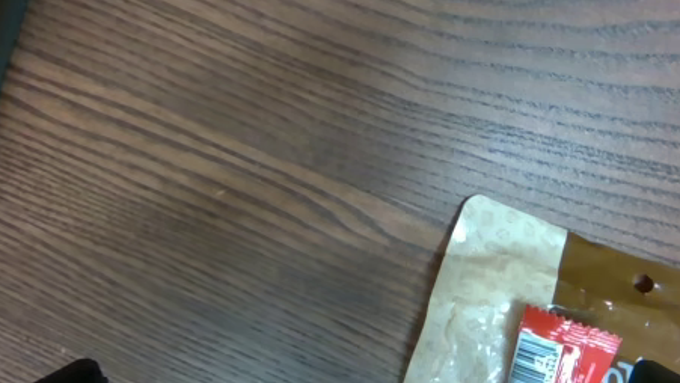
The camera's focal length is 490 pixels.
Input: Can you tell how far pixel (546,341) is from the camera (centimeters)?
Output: From where the picture was taken, pixel (546,341) is about 16.8cm away.
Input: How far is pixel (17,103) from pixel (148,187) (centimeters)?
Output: Going straight from pixel (17,103) to pixel (148,187) covers 6.6cm.
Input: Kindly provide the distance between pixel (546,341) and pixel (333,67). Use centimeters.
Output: The Euclidean distance from pixel (546,341) to pixel (333,67) measures 13.1cm.
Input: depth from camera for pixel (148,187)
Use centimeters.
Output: The estimated depth of pixel (148,187) from the camera is 21.0cm.
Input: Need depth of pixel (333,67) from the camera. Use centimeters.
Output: By my estimate, pixel (333,67) is 19.9cm from the camera.
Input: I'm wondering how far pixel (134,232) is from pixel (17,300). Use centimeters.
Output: Going straight from pixel (17,300) to pixel (134,232) covers 6.4cm.
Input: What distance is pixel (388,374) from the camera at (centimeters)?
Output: The photo places pixel (388,374) at a depth of 20.6cm.
